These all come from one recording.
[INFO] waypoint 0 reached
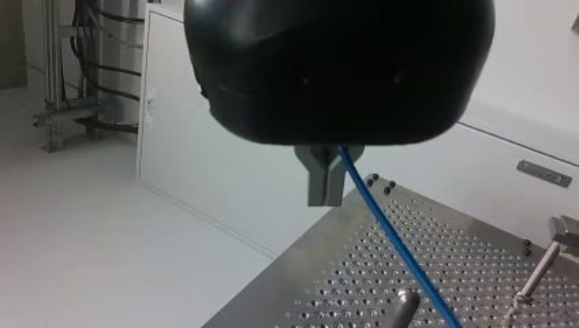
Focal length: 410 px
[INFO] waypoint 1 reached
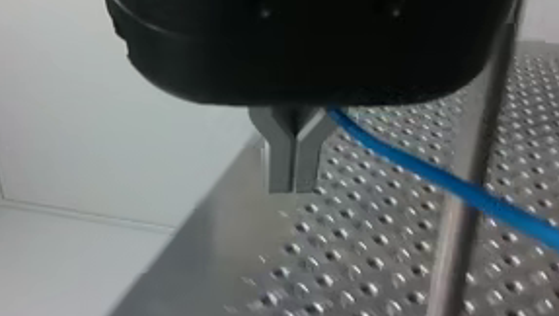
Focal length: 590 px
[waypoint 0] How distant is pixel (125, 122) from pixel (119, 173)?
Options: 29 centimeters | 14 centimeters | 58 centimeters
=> 29 centimeters
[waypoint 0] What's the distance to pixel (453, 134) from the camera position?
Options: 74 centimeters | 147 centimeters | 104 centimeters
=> 104 centimeters
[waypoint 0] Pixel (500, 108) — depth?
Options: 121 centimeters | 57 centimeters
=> 121 centimeters
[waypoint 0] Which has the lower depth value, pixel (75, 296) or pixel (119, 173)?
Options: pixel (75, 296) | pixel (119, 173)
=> pixel (75, 296)
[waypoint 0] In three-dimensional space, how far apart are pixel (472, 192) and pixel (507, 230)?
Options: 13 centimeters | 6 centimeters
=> 13 centimeters
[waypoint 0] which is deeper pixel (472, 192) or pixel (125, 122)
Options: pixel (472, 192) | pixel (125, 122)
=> pixel (125, 122)
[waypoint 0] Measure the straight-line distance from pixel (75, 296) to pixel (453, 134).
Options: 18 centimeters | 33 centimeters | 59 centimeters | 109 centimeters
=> 109 centimeters
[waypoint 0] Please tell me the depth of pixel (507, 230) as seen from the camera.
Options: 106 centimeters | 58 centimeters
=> 106 centimeters
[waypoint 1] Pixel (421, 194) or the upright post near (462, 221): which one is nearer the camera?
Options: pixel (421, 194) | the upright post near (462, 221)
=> the upright post near (462, 221)
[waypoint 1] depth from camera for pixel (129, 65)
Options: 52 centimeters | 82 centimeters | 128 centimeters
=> 128 centimeters
